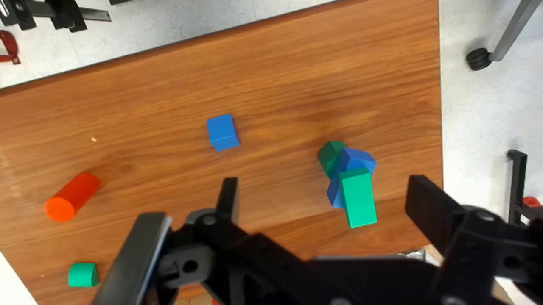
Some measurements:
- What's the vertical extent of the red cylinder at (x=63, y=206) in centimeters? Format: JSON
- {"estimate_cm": 6.0}
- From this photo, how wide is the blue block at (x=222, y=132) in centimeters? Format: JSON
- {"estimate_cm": 3.1}
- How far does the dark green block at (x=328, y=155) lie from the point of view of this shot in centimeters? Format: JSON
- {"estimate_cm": 36.3}
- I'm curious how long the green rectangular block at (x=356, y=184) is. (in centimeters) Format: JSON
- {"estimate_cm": 6.2}
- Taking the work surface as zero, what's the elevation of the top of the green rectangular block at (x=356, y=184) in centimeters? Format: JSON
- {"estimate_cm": 8.5}
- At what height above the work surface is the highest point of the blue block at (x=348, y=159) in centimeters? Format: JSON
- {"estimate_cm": 6.7}
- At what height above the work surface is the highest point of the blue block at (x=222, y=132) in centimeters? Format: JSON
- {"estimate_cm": 2.1}
